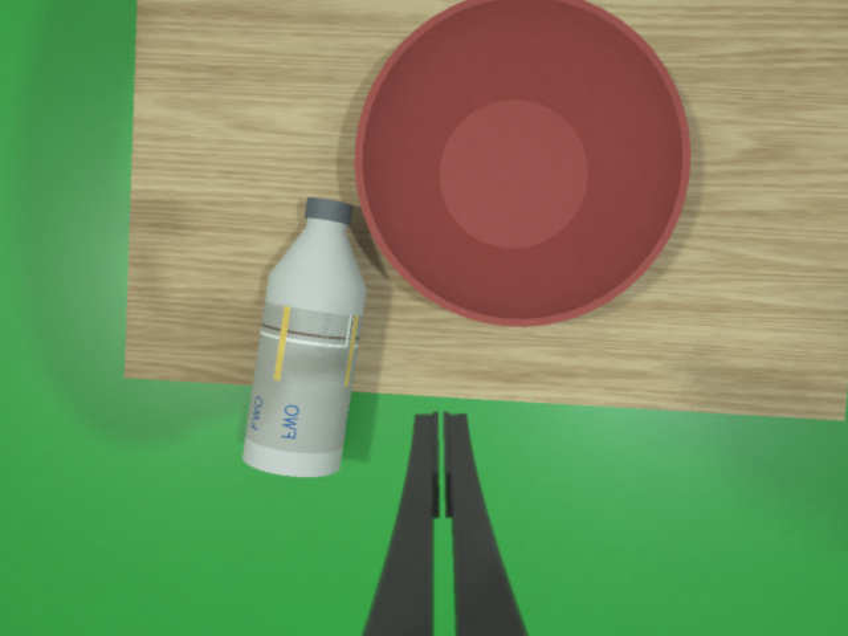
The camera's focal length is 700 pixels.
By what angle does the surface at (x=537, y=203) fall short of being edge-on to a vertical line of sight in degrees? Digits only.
90
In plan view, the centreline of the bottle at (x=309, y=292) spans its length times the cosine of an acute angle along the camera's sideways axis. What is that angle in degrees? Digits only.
81
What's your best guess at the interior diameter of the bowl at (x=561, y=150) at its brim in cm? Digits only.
19.4
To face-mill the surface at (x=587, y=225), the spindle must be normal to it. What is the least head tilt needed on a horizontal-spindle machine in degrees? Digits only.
46
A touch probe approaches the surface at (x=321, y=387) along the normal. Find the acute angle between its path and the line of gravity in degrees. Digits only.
32
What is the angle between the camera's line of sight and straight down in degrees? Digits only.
3
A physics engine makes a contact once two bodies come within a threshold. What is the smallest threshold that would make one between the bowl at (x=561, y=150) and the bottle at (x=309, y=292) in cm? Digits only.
1.6
